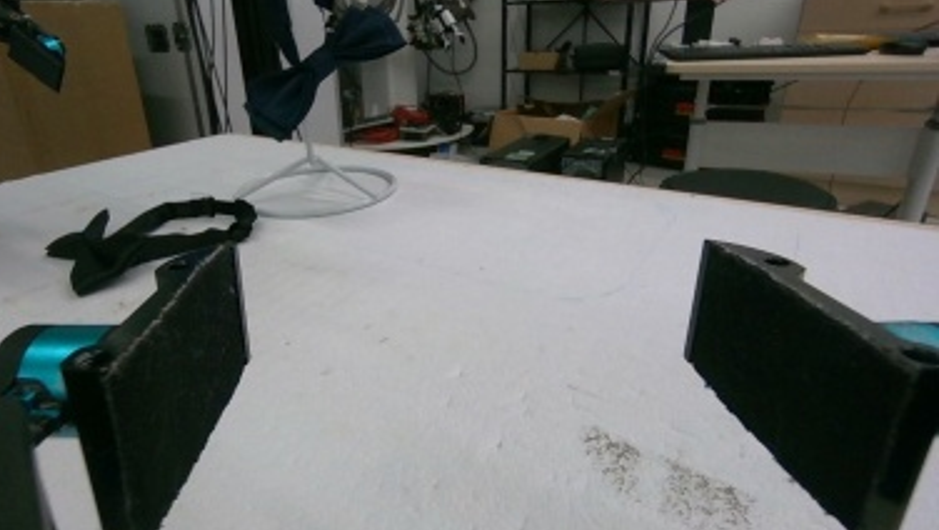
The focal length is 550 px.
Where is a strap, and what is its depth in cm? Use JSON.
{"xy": [103, 256], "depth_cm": 32.5}
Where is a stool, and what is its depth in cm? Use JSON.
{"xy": [742, 183], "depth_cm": 113.2}
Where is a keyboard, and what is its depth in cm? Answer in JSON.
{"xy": [772, 51], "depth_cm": 131.0}
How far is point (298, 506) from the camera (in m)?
0.168
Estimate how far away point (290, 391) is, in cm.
22.1
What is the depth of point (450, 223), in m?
0.387
